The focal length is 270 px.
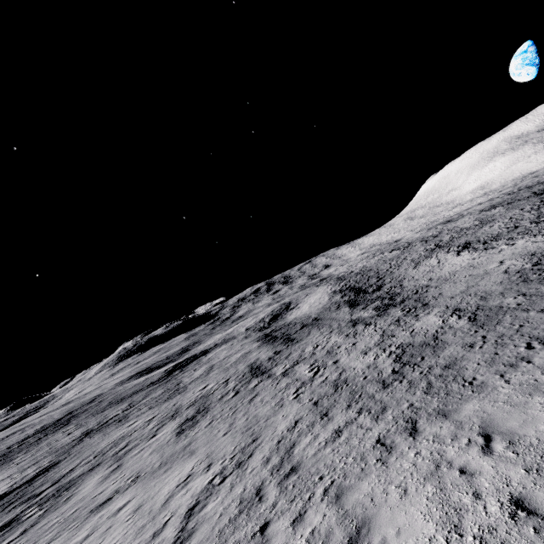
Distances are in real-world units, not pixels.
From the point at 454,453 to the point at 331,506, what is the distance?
10.8ft

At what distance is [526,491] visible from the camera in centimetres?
485

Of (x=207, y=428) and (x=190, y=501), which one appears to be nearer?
(x=190, y=501)

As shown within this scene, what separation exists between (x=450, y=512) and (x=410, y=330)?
1564 cm

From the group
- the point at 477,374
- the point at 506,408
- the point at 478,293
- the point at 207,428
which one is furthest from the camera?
the point at 478,293

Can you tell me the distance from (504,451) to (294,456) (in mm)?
6595

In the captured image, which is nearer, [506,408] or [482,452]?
[482,452]

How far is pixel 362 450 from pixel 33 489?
92.9 ft

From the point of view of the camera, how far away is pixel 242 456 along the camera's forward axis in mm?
12023

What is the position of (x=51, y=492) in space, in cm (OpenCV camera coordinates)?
(-1570, 1570, 1936)

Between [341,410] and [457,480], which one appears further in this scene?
[341,410]

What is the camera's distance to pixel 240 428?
50.6 ft

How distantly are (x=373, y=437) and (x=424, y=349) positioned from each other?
7.87 metres

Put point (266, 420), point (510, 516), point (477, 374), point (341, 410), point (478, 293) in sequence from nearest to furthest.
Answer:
point (510, 516) → point (477, 374) → point (341, 410) → point (266, 420) → point (478, 293)

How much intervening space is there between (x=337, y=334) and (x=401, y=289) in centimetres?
1531

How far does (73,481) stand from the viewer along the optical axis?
19.6 metres

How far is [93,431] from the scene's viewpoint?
31.9m

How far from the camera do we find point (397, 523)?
5445 mm

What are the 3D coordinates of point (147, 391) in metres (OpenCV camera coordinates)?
(-19.11, 18.33, 41.75)

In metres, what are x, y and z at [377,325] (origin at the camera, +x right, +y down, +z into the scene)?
(9.36, 4.77, 24.06)

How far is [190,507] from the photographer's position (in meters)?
9.95

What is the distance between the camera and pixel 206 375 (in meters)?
35.1

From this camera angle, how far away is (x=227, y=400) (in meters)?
22.0
